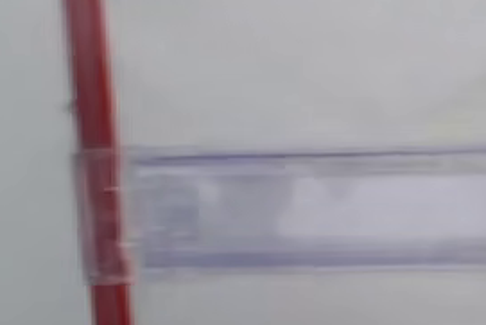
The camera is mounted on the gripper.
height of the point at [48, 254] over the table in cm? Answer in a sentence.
Its height is 0.0 centimeters.
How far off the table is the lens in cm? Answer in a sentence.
It's 23.7 centimeters up.
